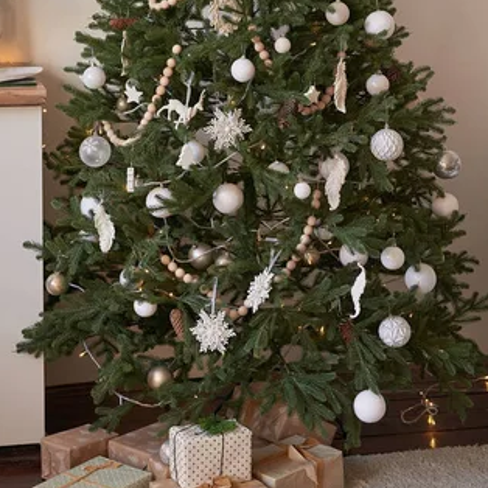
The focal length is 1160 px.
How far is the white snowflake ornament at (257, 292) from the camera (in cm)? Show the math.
Endpoints: (268, 267), (251, 312)
True size ≈ 10.9 cm
Size in pixels = √((268 - 251)² + (312 - 267)²) = 48 px
Depth = focal length × true size / size in pixels = 1160 × 10.9 / 48 = 263.4 cm
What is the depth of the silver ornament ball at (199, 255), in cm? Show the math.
Endpoints: (200, 244), (200, 269)
True size ≈ 6.1 cm
Size in pixels = 269 - 244 = 25 px
Depth = focal length × true size / size in pixels = 1160 × 6.1 / 25 = 283.0 cm
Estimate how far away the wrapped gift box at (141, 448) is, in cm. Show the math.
Endpoints: (107, 443), (163, 442)
True size ≈ 13.3 cm
Size in pixels = √((163 - 107)² + (443 - 442)²) = 56 px
Depth = focal length × true size / size in pixels = 1160 × 13.3 / 56 = 275.5 cm
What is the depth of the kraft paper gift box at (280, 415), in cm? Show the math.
Endpoints: (248, 396), (330, 445)
True size ≈ 23.5 cm
Size in pixels = √((330 - 248)² + (445 - 396)²) = 96 px
Depth = focal length × true size / size in pixels = 1160 × 23.5 / 96 = 284.0 cm
